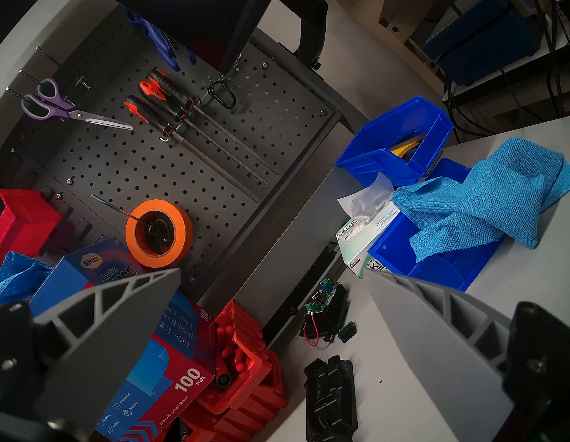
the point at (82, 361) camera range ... 57 millimeters.
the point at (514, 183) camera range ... 242 millimeters.
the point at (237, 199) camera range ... 517 millimeters.
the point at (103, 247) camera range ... 398 millimeters.
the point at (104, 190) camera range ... 474 millimeters.
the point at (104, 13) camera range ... 443 millimeters.
